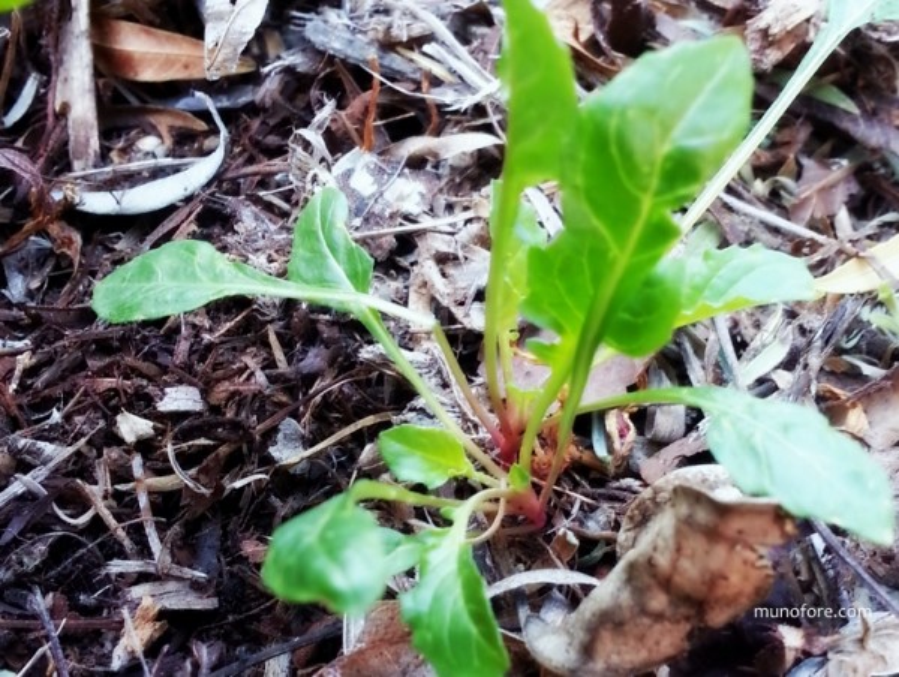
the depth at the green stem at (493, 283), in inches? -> Its depth is about 12.4 in.
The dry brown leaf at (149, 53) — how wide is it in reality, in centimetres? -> 1.6 cm wide.
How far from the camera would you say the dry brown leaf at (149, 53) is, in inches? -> Roughly 16.7 in.
